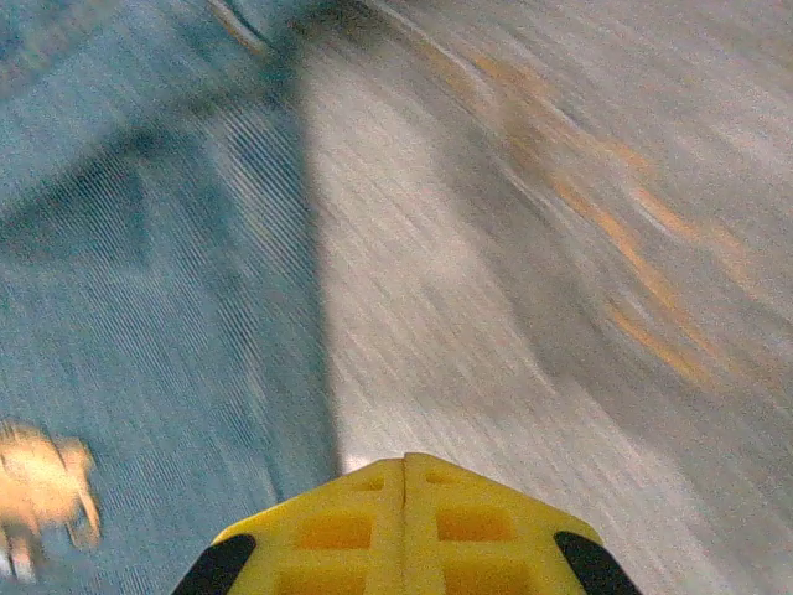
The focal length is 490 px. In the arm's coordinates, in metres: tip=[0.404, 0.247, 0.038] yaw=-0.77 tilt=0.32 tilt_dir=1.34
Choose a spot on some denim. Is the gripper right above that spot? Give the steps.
Denim: at (161, 304)
Spot straight below the gripper: (417, 436)
Offset right in the image ≈ -0.060 m
Offset up in the image ≈ 0.031 m
Image right, in the arm's axes = (cos(yaw), sin(yaw)) = (cos(-0.77), sin(-0.77)) = (0.718, -0.696)
Image up, in the arm's axes = (-sin(yaw), cos(yaw)) = (0.696, 0.718)
Move = offset right × image right + offset up × image up = -0.060 × (0.718, -0.696) + 0.031 × (0.696, 0.718) = (-0.022, 0.064) m
Target = tip + move = (0.404, 0.247) + (-0.022, 0.064) = (0.382, 0.311) m
Length of the move = √((-0.022)² + 0.064²) = 0.068 m
Lined up (within 0.02 m)? 0.068 ≥ 0.02, so no
